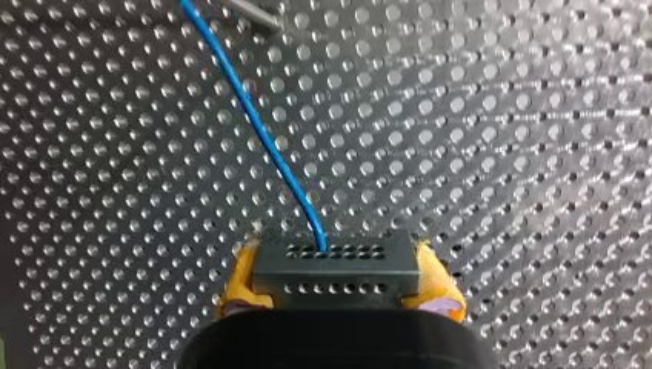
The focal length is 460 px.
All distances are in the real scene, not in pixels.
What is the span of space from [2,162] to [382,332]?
0.392 m

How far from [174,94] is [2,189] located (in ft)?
0.560

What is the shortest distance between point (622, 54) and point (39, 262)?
1.475 feet

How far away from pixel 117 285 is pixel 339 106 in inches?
8.96

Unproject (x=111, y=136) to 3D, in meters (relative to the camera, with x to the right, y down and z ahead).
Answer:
(-0.163, -0.046, 0.349)

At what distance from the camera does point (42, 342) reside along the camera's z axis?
39.8 centimetres

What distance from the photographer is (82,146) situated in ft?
1.154

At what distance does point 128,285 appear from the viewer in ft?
1.218

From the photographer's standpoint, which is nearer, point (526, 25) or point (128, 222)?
point (526, 25)

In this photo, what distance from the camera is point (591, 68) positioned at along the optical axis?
0.285 m

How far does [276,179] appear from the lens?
1.091ft

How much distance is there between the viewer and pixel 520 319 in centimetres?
32.5

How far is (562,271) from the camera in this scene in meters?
0.314

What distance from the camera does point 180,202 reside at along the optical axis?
1.148 feet

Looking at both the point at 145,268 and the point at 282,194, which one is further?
the point at 145,268

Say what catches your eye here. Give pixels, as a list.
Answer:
- blue cable [257,125]

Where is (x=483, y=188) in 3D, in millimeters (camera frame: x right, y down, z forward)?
(104, -6, 310)

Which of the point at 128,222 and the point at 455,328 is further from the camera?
the point at 128,222
